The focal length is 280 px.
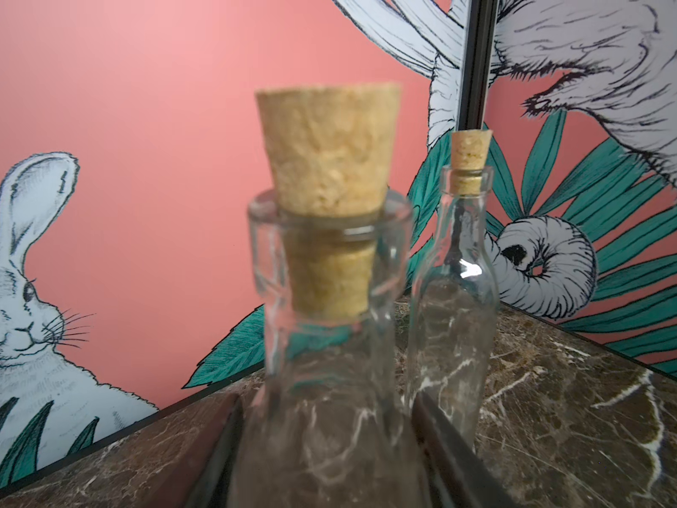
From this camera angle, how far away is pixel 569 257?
0.483 meters

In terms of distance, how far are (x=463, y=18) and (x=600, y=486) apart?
0.608 metres

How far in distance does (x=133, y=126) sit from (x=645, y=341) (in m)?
0.709

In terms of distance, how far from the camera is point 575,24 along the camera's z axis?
403 mm

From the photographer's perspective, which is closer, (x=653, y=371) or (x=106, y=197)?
(x=106, y=197)

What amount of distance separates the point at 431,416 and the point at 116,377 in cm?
37.9

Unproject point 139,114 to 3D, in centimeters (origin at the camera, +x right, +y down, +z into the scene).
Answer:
(-19.8, -13.0, 27.1)

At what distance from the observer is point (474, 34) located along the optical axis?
0.489 meters

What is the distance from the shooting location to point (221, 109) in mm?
313

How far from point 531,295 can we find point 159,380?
0.620 metres

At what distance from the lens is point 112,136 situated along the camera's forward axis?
263 mm

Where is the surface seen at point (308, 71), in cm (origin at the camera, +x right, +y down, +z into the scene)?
(-3.9, -22.1, 36.1)

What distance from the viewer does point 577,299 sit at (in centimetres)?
48.9

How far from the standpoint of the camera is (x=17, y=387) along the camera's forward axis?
0.269m

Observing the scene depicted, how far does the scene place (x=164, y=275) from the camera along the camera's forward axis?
0.322m

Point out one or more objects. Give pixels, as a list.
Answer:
- clear glass (323, 395)
- cork (328, 153)

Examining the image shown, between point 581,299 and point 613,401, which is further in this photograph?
point 581,299

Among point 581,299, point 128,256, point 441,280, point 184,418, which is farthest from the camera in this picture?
point 581,299
